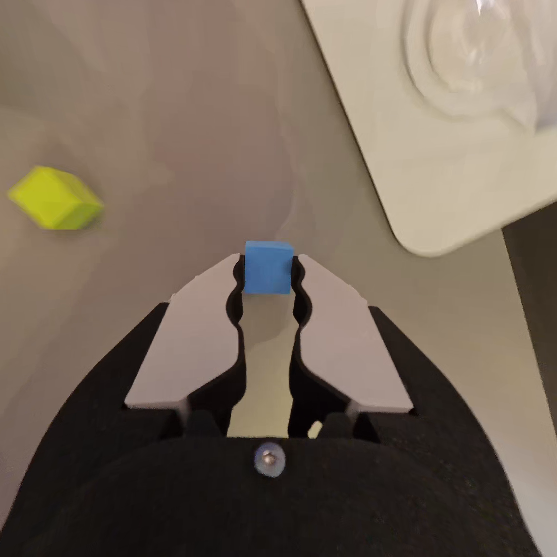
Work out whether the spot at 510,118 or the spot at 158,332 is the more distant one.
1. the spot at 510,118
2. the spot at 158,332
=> 1.
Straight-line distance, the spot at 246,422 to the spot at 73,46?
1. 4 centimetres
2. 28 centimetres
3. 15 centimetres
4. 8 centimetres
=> 2.
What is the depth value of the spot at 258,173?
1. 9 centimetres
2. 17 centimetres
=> 2.
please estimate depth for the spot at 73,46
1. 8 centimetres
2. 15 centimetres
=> 2.
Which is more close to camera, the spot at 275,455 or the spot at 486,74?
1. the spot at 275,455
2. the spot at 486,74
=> 1.
